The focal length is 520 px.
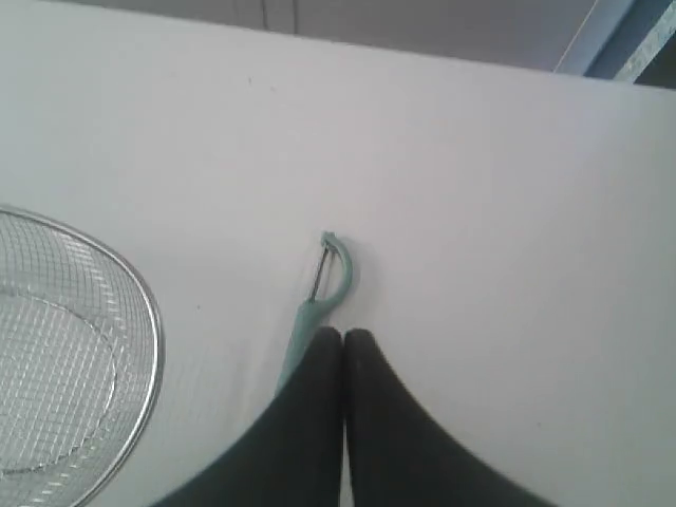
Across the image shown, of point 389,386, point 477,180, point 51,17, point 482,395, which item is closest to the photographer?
point 389,386

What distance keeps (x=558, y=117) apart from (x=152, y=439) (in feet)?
1.419

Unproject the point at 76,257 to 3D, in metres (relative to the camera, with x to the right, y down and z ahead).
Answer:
(-0.193, 0.020, 0.390)

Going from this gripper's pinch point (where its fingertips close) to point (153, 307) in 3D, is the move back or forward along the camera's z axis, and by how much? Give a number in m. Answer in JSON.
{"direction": "forward", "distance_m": 0.228}

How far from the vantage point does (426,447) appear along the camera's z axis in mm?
71

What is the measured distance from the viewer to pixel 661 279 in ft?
1.374

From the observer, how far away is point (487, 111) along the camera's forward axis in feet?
1.599

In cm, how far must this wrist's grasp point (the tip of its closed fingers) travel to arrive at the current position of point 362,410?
3.8

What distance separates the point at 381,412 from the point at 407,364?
0.316 meters

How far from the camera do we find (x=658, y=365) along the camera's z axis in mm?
390

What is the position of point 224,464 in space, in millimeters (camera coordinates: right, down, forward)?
(-15, 30, 68)

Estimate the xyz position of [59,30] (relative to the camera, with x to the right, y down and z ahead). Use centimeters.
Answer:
(-27.4, -19.8, 51.9)

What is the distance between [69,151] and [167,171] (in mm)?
89

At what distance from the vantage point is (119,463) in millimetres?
349

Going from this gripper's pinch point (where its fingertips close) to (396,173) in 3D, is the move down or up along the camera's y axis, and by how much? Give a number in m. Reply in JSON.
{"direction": "up", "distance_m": 0.084}

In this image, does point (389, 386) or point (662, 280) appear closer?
point (389, 386)

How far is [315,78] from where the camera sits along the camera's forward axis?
1.640 ft

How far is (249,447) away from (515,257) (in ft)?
1.266

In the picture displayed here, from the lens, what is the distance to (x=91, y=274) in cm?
39.3

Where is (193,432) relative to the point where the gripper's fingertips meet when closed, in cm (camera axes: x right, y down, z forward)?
(-10.0, 10.6, 24.2)

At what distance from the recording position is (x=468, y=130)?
1.566ft

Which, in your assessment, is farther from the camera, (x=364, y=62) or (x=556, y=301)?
(x=364, y=62)

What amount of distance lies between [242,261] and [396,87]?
0.224 m

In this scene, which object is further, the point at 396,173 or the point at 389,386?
the point at 396,173

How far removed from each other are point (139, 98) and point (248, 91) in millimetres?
100

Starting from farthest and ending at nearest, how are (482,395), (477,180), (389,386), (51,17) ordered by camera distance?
(51,17)
(477,180)
(482,395)
(389,386)

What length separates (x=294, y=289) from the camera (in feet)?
1.337
